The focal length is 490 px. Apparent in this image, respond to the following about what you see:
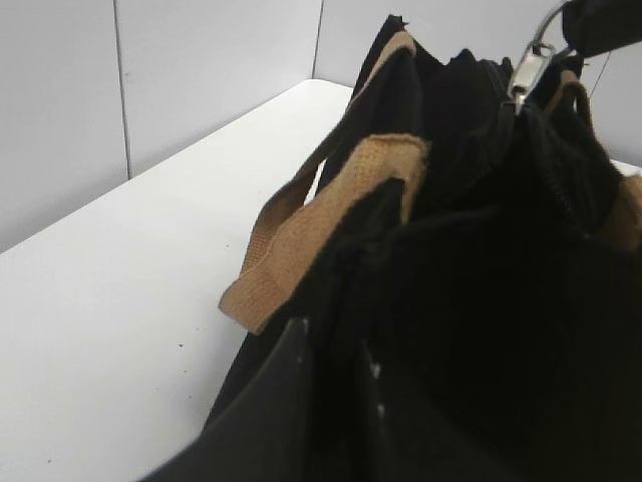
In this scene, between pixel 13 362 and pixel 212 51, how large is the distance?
0.46 metres

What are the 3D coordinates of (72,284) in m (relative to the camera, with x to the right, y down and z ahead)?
(-0.210, 0.048, 0.413)

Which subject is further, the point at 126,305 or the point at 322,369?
the point at 126,305

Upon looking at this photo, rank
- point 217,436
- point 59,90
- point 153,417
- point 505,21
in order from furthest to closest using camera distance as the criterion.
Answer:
point 505,21 → point 59,90 → point 153,417 → point 217,436

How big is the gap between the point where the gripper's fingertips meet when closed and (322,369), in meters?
0.02

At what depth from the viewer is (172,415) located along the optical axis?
338 mm

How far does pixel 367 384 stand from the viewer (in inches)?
3.38

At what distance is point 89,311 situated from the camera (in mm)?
394

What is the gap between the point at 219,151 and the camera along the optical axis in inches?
25.72

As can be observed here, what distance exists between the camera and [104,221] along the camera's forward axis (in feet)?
1.60

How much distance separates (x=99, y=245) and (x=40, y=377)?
0.15 m

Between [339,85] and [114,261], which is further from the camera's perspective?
[339,85]

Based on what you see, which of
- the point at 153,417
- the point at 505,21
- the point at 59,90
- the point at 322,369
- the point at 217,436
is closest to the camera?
the point at 217,436

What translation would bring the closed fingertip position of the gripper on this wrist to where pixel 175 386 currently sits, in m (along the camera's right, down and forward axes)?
(-0.110, 0.082, 0.236)

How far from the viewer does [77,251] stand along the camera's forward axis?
0.45 m

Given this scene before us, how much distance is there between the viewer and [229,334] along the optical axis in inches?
15.90

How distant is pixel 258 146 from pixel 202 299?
31.2cm

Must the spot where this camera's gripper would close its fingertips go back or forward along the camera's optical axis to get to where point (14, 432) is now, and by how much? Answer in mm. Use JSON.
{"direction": "forward", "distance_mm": 186}

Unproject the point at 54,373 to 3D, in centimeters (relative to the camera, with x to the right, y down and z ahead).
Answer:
(-18.7, 10.1, 34.4)

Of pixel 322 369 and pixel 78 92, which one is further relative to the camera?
pixel 78 92

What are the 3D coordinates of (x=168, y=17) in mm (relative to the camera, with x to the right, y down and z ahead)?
(-176, -236, 560)

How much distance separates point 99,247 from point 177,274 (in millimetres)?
78

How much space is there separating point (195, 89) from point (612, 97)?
27.76 inches

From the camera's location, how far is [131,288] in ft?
1.39

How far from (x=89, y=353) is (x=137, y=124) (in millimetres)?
305

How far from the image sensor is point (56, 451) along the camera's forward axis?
0.30 m

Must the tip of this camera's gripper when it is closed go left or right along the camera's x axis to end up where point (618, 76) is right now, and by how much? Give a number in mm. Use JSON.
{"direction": "right", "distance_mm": 499}
